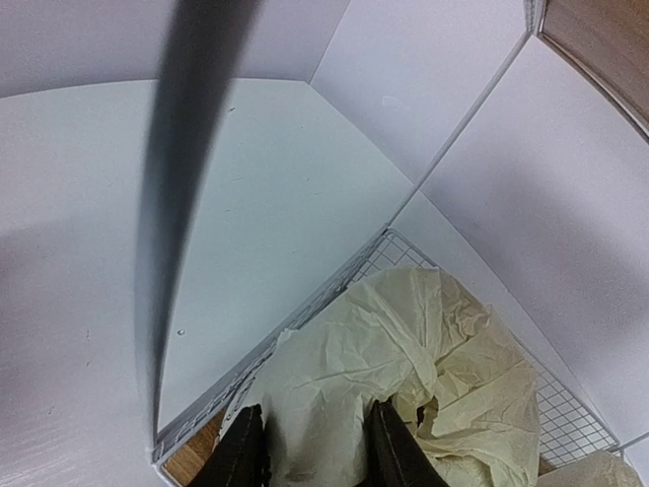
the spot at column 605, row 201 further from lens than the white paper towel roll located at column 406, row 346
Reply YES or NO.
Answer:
YES
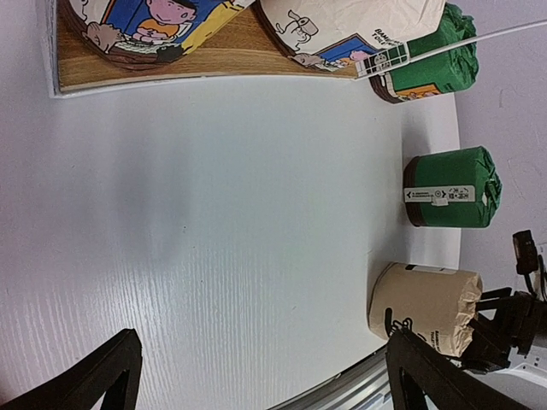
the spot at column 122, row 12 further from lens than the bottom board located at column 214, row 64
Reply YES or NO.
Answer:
NO
